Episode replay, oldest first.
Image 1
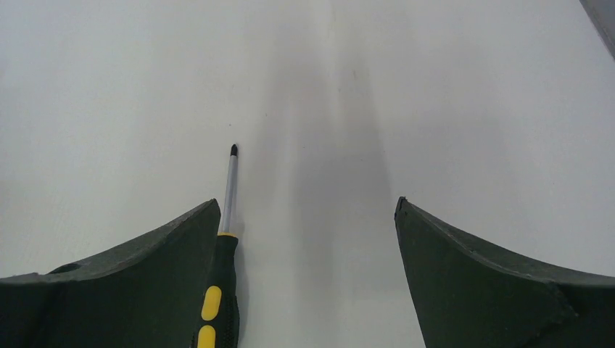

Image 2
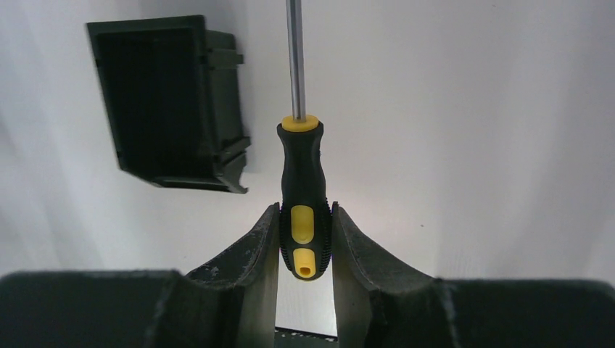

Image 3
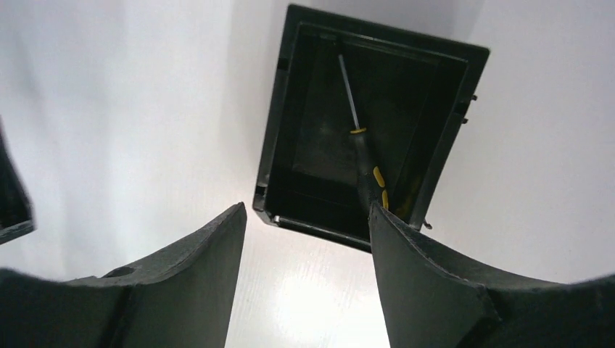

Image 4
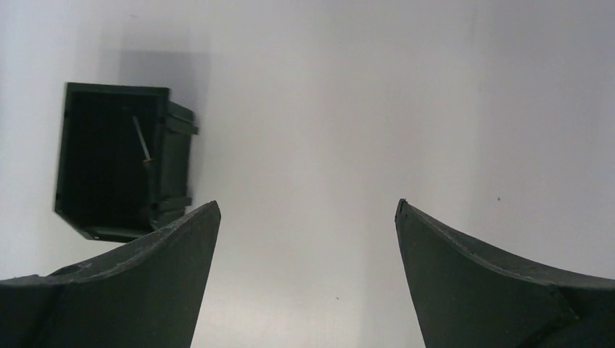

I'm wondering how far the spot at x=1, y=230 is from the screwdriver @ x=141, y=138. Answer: 24.3 centimetres
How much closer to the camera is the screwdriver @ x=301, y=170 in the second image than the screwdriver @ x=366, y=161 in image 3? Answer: 15.1 centimetres
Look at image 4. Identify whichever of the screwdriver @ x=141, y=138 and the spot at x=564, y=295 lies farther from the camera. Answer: the screwdriver @ x=141, y=138
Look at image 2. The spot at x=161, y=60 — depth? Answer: 35.1 centimetres
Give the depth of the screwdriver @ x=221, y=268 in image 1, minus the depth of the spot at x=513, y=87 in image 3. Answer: -5.1 centimetres
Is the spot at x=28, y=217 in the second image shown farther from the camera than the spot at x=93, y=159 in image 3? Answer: yep
